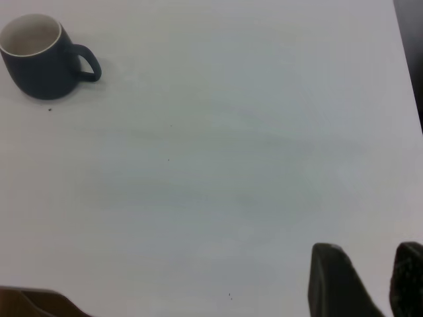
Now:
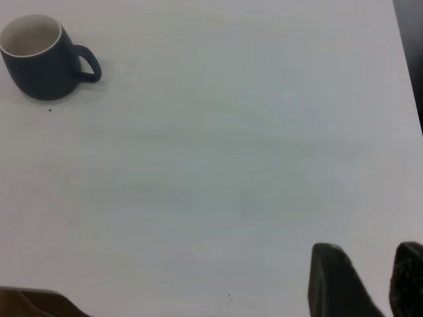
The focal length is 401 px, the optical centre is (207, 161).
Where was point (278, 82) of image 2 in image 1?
[278, 81]
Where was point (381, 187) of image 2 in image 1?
[380, 187]
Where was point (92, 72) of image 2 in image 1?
[92, 71]
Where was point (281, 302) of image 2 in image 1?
[281, 302]
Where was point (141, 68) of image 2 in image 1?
[141, 67]
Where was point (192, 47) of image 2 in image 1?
[191, 47]
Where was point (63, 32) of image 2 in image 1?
[63, 31]
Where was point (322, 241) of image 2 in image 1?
[322, 241]
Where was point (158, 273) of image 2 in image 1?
[158, 272]
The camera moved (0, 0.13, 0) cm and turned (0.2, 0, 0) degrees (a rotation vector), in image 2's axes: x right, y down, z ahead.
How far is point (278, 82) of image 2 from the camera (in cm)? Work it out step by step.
Match in image 1: (278, 81)
Lens distortion: small
With the camera's turn undone = (278, 81) rotated by (-0.2, 0, 0) degrees = (278, 82)
Disparity in x = 278 − 278 = 0 px, too small to triangulate
Depth ≈ 59.4 cm
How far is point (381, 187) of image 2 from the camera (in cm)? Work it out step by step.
Match in image 1: (380, 187)
Lens distortion: small
With the camera's turn undone = (380, 187) rotated by (-0.2, 0, 0) degrees = (380, 188)
Disparity in x = 380 − 381 = -1 px, too small to triangulate
Depth ≈ 51.0 cm
